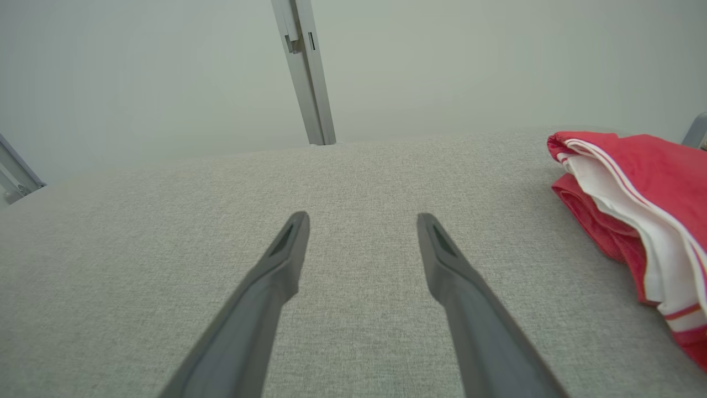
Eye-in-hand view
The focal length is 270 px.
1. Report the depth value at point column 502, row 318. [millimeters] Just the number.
66
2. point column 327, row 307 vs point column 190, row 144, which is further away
point column 190, row 144
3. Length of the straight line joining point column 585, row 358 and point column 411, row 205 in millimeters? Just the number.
164
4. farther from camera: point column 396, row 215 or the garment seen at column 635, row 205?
point column 396, row 215
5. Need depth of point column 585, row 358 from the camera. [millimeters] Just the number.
149
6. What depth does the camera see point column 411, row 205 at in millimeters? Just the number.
269
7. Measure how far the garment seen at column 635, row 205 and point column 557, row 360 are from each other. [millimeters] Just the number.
110
